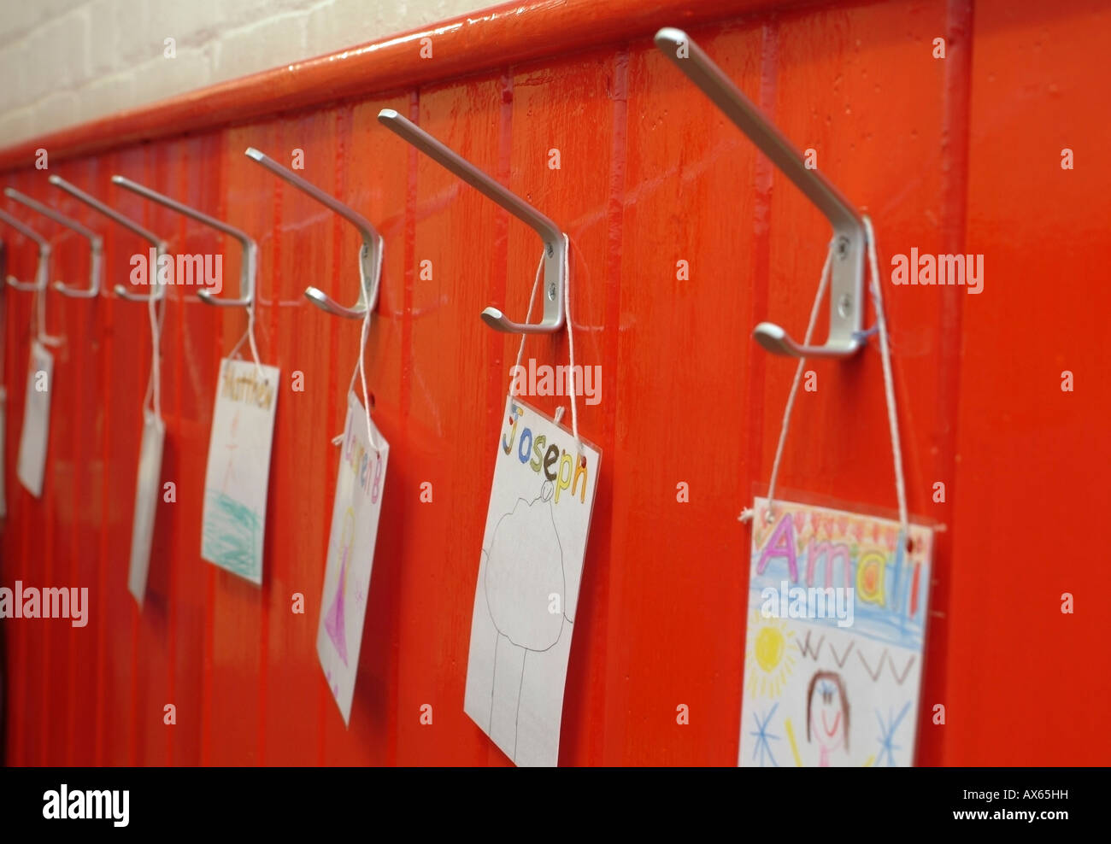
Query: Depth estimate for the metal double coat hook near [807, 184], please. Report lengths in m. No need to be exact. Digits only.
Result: 0.68
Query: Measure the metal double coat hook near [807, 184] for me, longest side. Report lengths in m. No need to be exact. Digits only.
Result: 0.14
